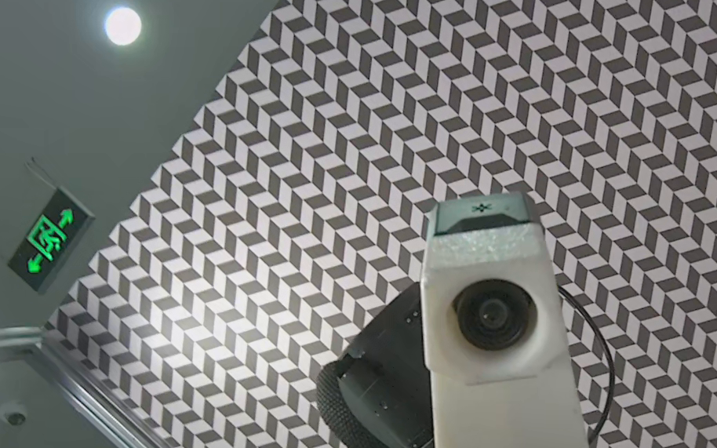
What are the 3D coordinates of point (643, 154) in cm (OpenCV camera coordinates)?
(36.0, -8.6, 63.1)

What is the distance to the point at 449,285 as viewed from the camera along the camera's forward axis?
0.15 metres

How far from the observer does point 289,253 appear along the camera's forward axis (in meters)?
0.71

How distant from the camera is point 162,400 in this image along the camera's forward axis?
0.74 metres

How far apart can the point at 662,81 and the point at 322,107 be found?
1.393ft

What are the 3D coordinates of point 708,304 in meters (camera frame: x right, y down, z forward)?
(0.447, 0.087, 0.592)

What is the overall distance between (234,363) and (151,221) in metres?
0.20

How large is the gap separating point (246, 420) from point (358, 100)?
41.1cm

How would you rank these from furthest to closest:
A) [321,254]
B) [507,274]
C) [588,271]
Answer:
[321,254], [588,271], [507,274]

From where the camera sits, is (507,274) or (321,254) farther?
(321,254)

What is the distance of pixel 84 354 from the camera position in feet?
2.52

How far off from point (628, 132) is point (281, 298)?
484 mm

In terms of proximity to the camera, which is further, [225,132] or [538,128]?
[225,132]

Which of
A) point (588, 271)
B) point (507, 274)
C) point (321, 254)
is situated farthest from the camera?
point (321, 254)

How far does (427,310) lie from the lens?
15.7 cm

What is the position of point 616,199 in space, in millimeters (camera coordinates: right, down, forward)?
(328, -33, 634)

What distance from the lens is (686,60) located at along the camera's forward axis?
0.63 m

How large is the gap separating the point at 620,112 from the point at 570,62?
0.08 metres

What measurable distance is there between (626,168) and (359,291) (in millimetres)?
370

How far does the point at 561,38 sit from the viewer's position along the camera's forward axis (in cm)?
66.6

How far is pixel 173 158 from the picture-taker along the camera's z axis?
760mm

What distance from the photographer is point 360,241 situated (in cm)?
69.5
